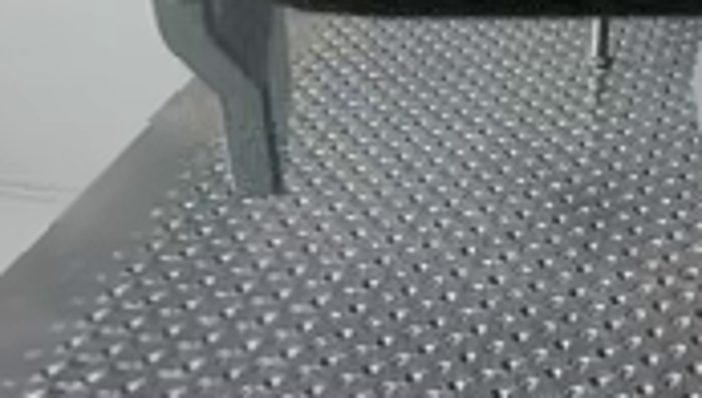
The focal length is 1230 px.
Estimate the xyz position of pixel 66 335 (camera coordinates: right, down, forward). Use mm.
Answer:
(-134, 64, 594)

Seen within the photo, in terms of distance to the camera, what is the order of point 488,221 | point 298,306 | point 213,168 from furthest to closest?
point 213,168
point 488,221
point 298,306

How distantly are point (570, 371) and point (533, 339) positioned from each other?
0.090 feet

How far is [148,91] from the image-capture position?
5.821 feet

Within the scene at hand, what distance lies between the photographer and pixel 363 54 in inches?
32.47

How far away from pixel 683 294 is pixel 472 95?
22.5 centimetres

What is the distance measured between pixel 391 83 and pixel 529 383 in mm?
292

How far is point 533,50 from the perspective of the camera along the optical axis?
817 mm

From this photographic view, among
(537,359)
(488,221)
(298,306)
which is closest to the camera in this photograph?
(537,359)

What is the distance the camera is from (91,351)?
0.584 meters

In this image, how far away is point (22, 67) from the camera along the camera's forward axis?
6.031 feet

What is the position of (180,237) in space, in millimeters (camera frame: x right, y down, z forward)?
(-90, 20, 656)

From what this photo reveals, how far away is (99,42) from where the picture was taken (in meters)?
1.759

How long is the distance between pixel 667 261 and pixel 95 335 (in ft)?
0.926

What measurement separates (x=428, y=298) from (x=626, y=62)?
0.908 ft

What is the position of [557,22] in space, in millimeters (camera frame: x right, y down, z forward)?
(145, -123, 851)

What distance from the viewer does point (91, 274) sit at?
24.98 inches

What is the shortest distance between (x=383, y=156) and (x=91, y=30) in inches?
44.43

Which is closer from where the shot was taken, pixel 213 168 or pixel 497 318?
pixel 497 318

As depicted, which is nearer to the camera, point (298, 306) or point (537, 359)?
point (537, 359)

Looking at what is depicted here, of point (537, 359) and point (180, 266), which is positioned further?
point (180, 266)

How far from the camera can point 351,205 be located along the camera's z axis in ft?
2.213

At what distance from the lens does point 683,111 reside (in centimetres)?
74.1
